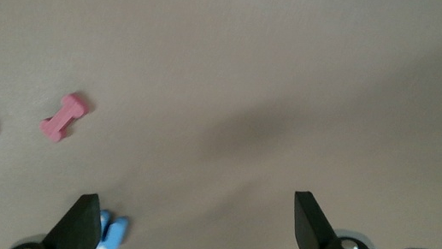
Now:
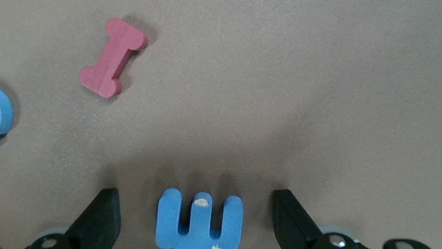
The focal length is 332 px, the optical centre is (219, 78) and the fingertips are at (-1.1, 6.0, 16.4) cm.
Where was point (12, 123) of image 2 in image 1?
out of view
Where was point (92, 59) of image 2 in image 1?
[51, 113]
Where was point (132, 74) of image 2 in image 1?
[75, 127]
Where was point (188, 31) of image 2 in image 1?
[118, 108]
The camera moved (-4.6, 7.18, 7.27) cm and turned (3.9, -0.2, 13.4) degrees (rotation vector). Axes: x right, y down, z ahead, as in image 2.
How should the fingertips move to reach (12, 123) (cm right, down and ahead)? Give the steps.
Match in image 1: out of view, so can't triangulate
Estimated depth ~ 15.0 cm
Right of the camera ~ -9.5 cm
Down from the camera ~ 2.1 cm
Offset = (right, down, depth) - fingertips = (-9.5, 2.1, 15.0) - (-1.1, 6.0, 16.4) = (-8.4, -3.9, -1.4) cm
Is that point where the fingertips would close? no
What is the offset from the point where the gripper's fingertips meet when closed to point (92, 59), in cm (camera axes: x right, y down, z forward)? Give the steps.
Match in image 1: (51, 113)
Lens distortion: small
Corrected for the turn = (51, 113) rotated by (-3.9, 0.2, -13.4) degrees = (66, 174)
Disparity in y = 174 - 59 = 115 px
Pixels from centre = 174 - 78 = 96 px
Depth = (focal length * move down - pixels from centre * move ahead) / disparity = (332 * 7.18 - 96 * 7.27) / 115 = (2383.76 - 697.92) / 115 = 1685.84 / 115 = 14.7 cm
Right of the camera = (x - centre x) * depth / focal length = (92 - 219) * 14.7 / 332 = -5.6 cm
Down from the camera = (y - centre y) * depth / focal length = (59 - 78) * 14.7 / 332 = -0.8 cm
Offset = (right, down, depth) - fingertips = (-5.6, -0.8, 14.7) - (-1.1, 6.0, 16.4) = (-4.5, -6.8, -1.7) cm
Is that point where the fingertips would close? no
